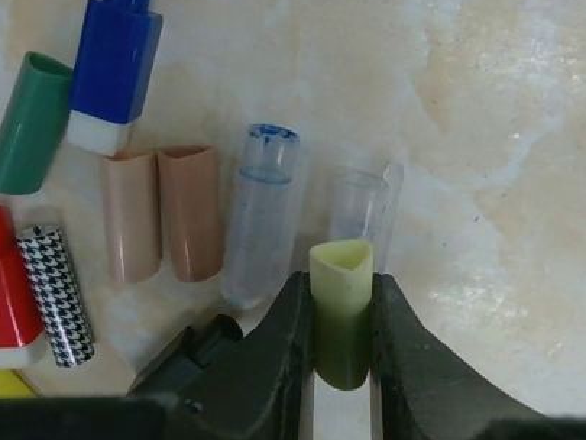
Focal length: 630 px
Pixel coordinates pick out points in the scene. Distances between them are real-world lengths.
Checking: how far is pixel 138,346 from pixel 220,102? around 0.069m
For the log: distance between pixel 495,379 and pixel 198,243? around 0.085m
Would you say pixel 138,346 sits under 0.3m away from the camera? yep
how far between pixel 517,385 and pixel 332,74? around 0.095m
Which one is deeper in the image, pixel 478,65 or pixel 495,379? pixel 495,379
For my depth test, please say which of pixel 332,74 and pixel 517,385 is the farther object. pixel 517,385
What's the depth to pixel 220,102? around 0.142m
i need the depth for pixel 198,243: around 0.146m
